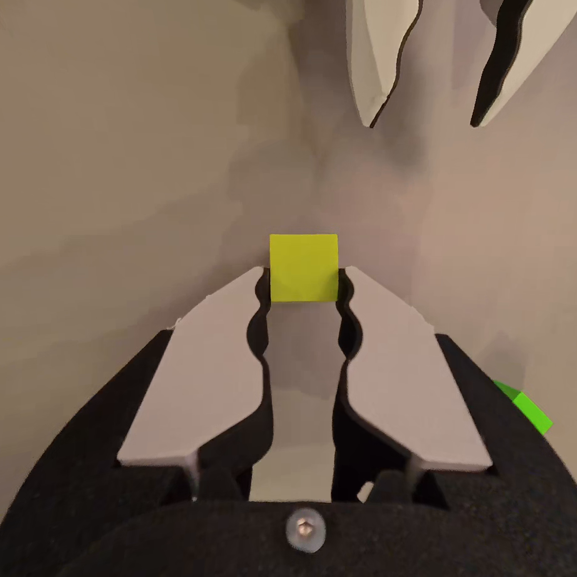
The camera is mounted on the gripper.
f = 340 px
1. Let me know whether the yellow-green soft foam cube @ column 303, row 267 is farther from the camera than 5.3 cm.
Yes
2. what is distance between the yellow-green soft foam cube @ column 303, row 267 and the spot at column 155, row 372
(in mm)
64 mm
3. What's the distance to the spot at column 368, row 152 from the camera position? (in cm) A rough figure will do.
19 cm
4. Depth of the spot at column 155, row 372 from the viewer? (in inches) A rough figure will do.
3 in
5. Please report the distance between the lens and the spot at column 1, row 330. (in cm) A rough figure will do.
18 cm
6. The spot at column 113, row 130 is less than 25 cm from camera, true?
Yes
